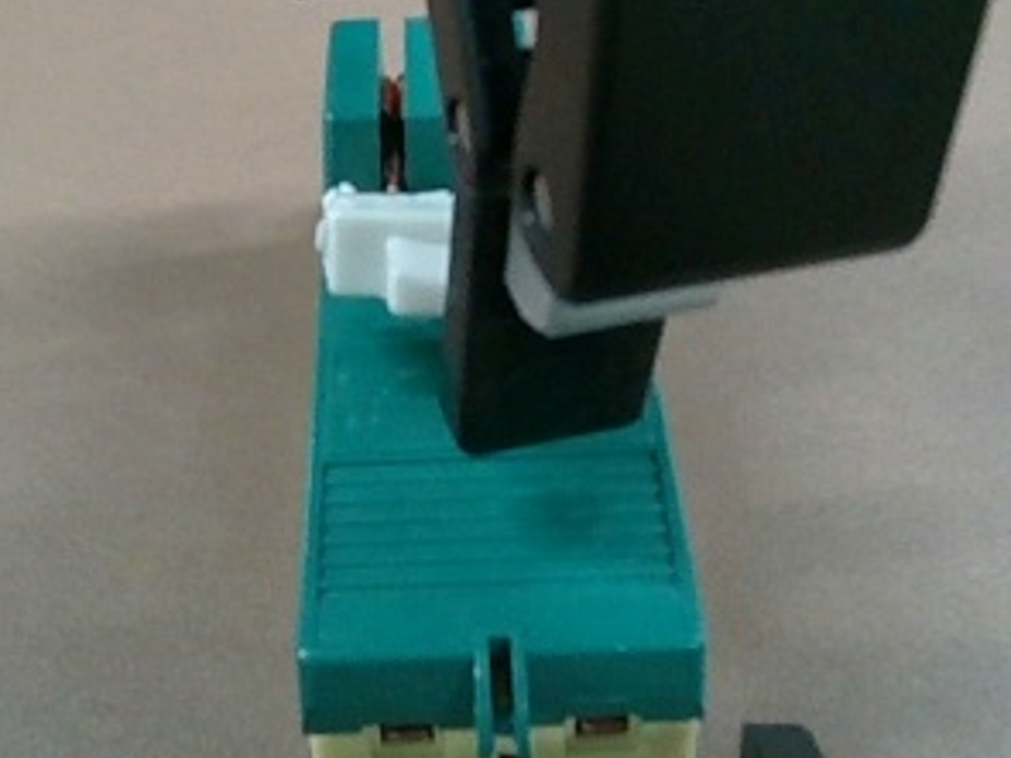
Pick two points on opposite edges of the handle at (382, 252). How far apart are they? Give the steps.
True size ≈ 1.3 cm
Edges: (379, 301), (386, 195)
Apparent size = √((386 - 379)² + (301 - 195)²) = 106 px
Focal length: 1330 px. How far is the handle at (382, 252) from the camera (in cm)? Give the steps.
Depth = focal length × true size / apparent size = 1330 × 1.3 / 106 = 16.3 cm
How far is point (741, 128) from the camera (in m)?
0.101
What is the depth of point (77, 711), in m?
0.167
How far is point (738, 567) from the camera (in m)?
0.179
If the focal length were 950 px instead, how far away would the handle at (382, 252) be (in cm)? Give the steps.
Depth = focal length × true size / apparent size = 950 × 1.3 / 106 = 11.7 cm
